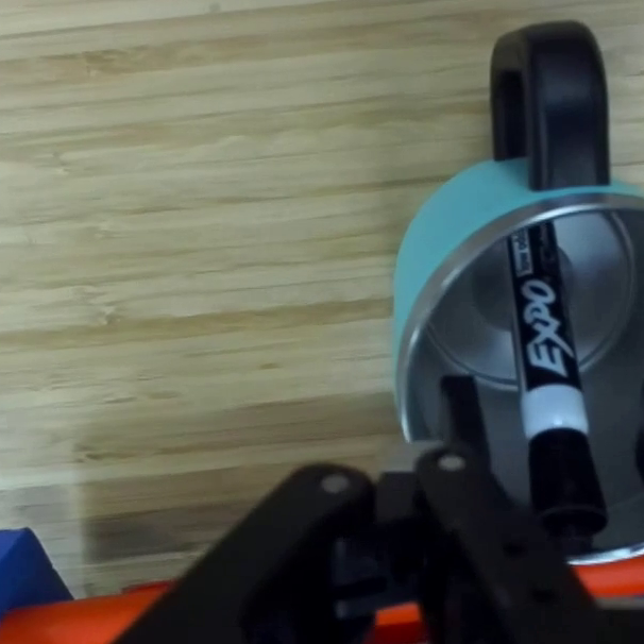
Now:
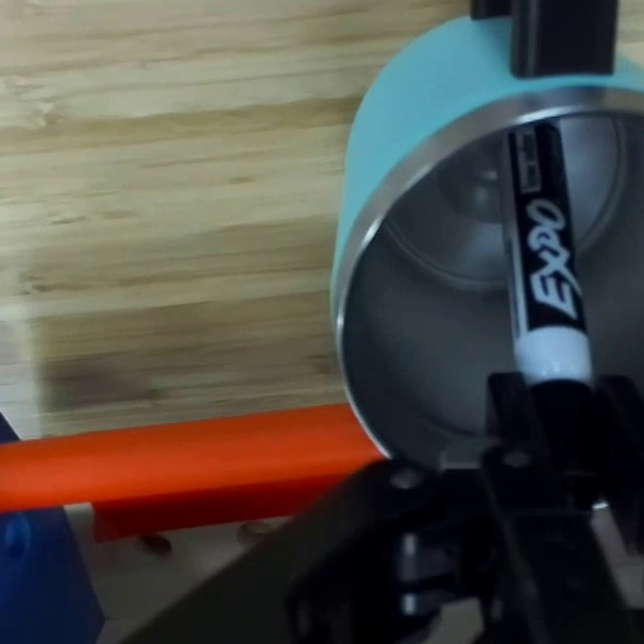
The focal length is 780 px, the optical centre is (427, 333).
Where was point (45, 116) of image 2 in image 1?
[106, 316]
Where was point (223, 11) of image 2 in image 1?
[259, 235]
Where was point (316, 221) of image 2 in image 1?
[333, 399]
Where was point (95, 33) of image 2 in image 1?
[152, 252]
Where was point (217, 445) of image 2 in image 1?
hidden
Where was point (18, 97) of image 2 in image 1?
[85, 301]
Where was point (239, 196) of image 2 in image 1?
[267, 379]
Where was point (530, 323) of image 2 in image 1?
moved
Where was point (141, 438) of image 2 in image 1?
hidden
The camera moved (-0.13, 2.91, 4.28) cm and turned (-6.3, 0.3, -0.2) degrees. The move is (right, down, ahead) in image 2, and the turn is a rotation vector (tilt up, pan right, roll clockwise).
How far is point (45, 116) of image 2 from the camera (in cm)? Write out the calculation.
Same point in image 1: (106, 316)
Lens distortion: small
With the camera's turn undone = (106, 316) rotated by (6.3, -0.3, 0.2) degrees = (99, 228)
Shift in y = 228 − 116 = 112 px
Pixels from centre = 228 − 333 = -105 px
Depth = (focal length × move down − pixels from centre × move ahead) / shift = (780 × 2.91 − (-105) × 4.28) / 112 = (2269.8 − (-449.4)) / 112 = 2719.2 / 112 = 24.3 cm
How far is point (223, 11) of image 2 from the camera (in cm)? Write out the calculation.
Same point in image 1: (259, 235)
Lens distortion: small
With the camera's turn undone = (259, 235) rotated by (6.3, -0.3, 0.2) degrees = (252, 146)
Shift in y = 146 − 11 = 135 px
Pixels from centre = 146 − 333 = -187 px
Depth = (focal length × move down − pixels from centre × move ahead) / shift = (780 × 2.91 − (-187) × 4.28) / 135 = (2269.8 − (-800.36)) / 135 = 3070.16 / 135 = 22.7 cm
